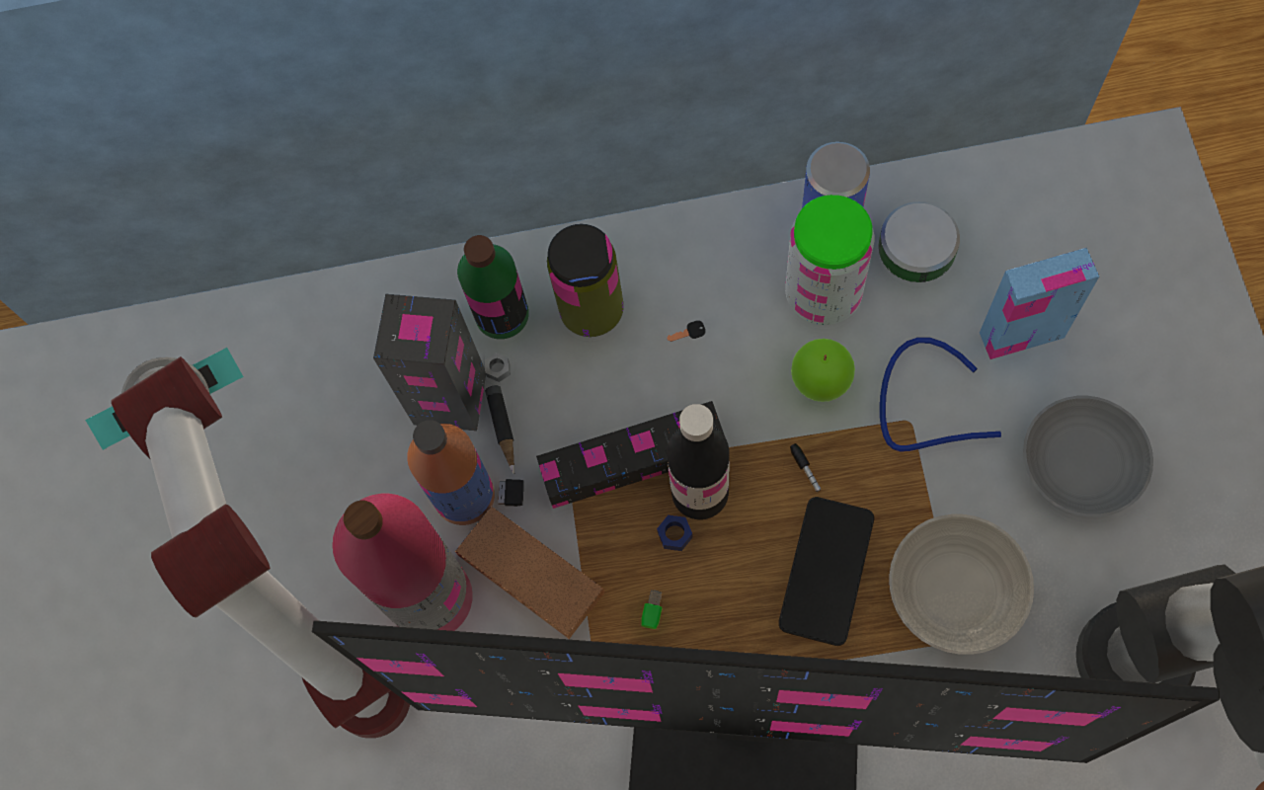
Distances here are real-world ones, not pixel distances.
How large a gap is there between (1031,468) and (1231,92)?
1183mm

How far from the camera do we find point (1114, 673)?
1.42m

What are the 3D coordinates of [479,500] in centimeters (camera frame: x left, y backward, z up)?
(15.6, -149.7, -10.7)

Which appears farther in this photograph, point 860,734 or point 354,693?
point 354,693

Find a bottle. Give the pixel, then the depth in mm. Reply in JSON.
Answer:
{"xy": [493, 288], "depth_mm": 1502}

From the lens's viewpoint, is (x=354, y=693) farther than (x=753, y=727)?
Yes

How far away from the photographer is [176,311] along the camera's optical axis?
165.0 centimetres

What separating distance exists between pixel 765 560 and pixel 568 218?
26.66 inches

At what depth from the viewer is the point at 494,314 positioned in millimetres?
1550

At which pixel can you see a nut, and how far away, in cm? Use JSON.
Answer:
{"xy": [494, 360], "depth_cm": 159.8}

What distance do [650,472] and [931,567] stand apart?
0.30 m

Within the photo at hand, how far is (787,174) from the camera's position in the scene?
2.00m

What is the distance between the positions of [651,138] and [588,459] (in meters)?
0.51

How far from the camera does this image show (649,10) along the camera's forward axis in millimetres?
1591

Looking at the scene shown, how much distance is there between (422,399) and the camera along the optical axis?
150.0 centimetres

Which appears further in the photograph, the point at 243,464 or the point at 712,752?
the point at 243,464

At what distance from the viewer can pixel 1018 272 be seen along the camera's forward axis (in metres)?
1.44

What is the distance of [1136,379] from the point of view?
155.6 centimetres

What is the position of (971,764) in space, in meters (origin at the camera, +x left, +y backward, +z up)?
(-0.330, -1.430, -0.360)
